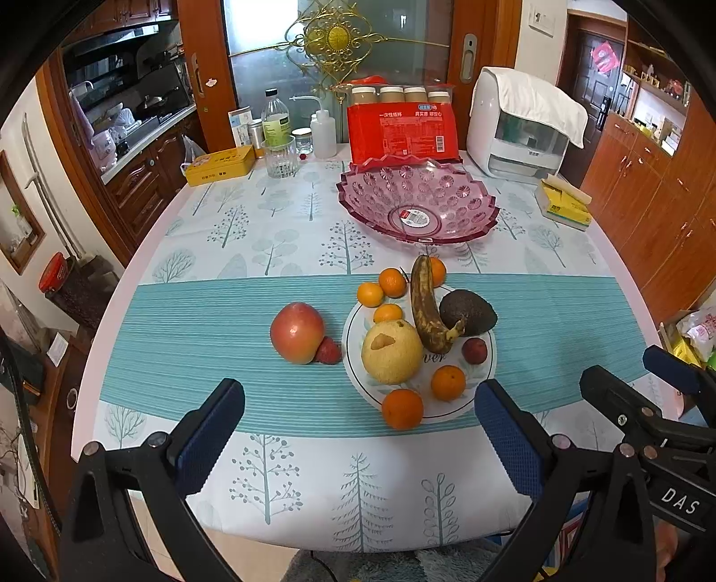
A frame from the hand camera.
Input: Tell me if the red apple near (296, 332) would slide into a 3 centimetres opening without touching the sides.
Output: No
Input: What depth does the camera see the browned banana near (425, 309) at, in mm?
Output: 332 millimetres
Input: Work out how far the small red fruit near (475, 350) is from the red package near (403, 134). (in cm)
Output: 50.1 centimetres
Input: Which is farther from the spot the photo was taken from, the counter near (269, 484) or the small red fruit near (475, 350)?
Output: The small red fruit
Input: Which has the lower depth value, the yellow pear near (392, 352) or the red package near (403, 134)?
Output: The yellow pear
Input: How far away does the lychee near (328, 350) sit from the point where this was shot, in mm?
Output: 308 millimetres
